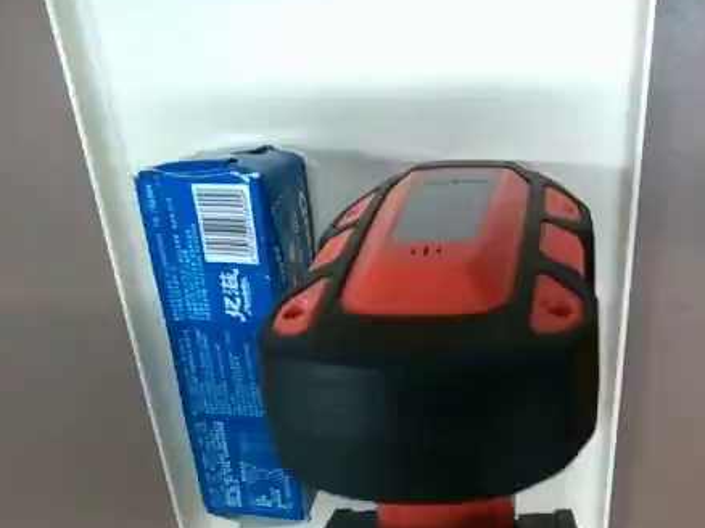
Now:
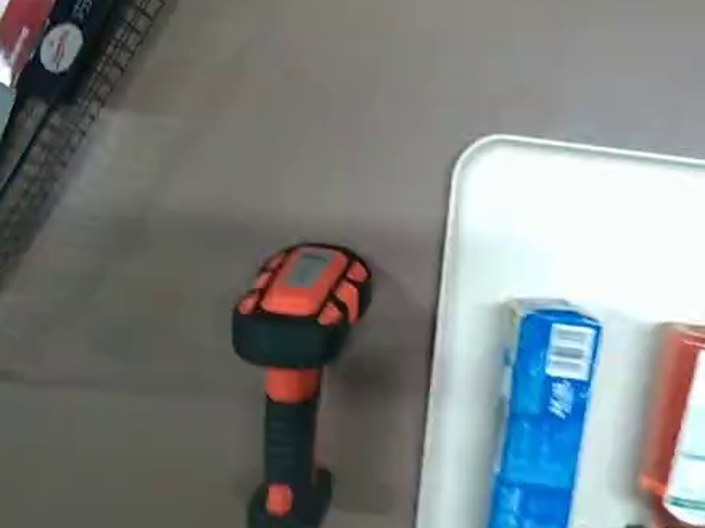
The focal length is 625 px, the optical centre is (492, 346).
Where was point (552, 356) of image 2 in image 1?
[205, 234]
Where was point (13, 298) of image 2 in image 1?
out of view
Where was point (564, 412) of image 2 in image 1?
[244, 314]
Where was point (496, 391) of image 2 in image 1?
hidden
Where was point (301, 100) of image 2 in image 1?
out of view
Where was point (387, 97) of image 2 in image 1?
out of view
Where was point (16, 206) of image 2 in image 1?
out of view
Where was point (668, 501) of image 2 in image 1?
hidden
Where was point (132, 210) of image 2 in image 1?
out of view
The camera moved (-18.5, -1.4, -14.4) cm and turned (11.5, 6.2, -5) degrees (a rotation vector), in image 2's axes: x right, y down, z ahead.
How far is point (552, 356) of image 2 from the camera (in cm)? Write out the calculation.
In image 1: (205, 234)
Lens distortion: small
With the camera's turn undone = (205, 234) rotated by (-11.5, -6.2, 5) degrees = (131, 329)
Disparity in x = 131 - 552 = -421 px
Pixels from centre = 131 - 492 = -361 px
Depth = (focal length × move right - pixels from centre × move ahead) / disparity = (625 × (-18.5) - (-361) × (-14.4)) / (-421) = (-11562.5 - 5198.4) / (-421) = -16760.9 / (-421) = 39.8 cm
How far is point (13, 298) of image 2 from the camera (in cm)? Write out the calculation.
In image 1: out of view, so can't triangulate
Depth by eye ≈ 45.0 cm
